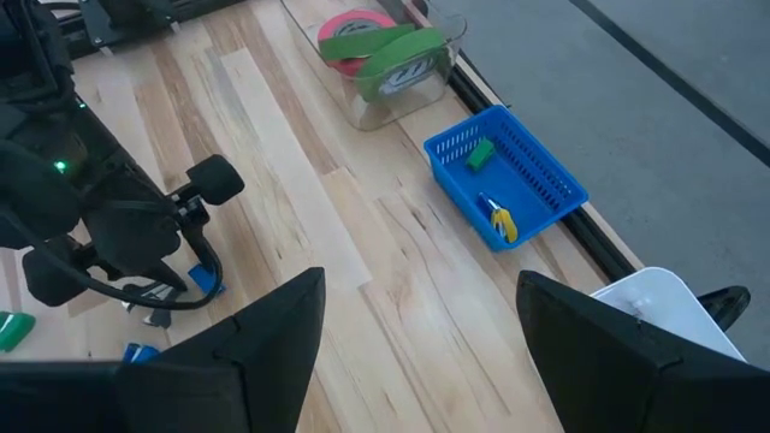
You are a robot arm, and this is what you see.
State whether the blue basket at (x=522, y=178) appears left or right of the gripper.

Right.

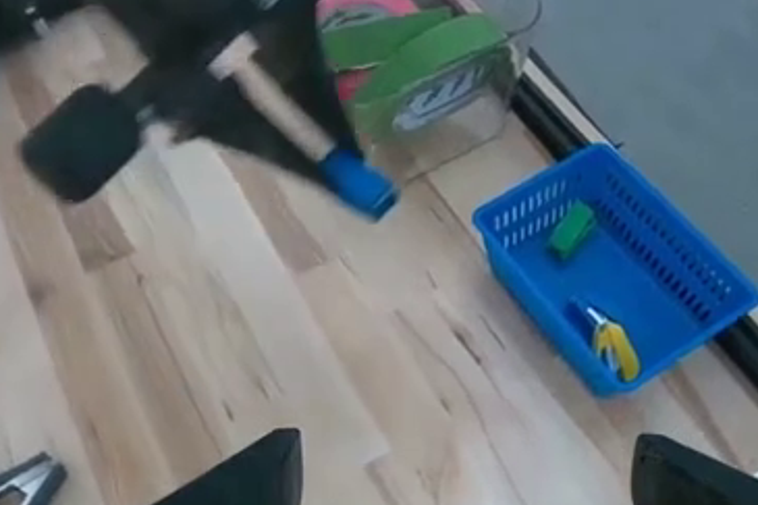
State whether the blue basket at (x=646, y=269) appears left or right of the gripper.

Right.

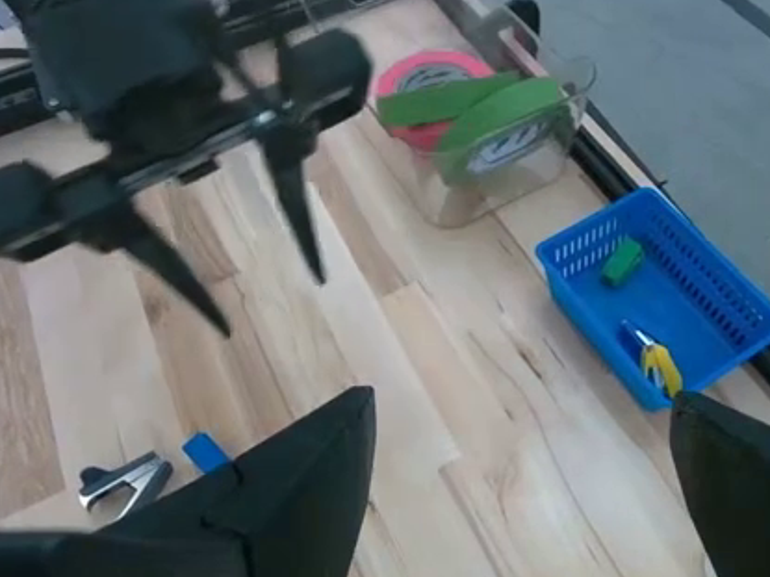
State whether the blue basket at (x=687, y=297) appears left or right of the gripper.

Right.

